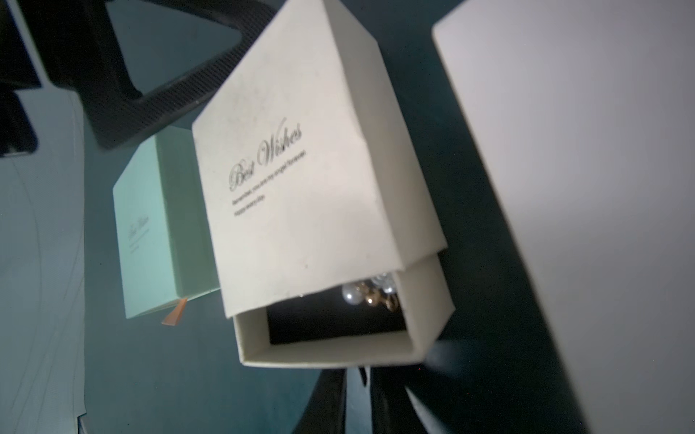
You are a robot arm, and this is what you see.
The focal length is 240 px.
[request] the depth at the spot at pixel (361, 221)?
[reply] 0.062 m, roughly.
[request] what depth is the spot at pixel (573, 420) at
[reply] Somewhere near 0.068 m.
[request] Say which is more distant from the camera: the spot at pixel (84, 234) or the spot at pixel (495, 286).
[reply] Farther: the spot at pixel (84, 234)
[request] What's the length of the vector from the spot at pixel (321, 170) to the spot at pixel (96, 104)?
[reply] Approximately 0.089 m.
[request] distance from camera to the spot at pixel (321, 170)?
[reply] It's about 0.070 m away.
